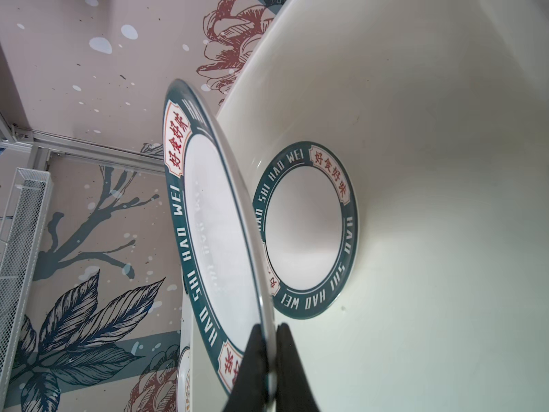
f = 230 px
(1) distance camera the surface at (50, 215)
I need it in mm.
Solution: 564
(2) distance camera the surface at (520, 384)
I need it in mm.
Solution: 123
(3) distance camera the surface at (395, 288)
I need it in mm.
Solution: 177
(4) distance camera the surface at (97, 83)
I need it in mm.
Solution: 440
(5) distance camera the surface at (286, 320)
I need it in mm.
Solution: 267
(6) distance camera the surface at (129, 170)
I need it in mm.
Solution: 687
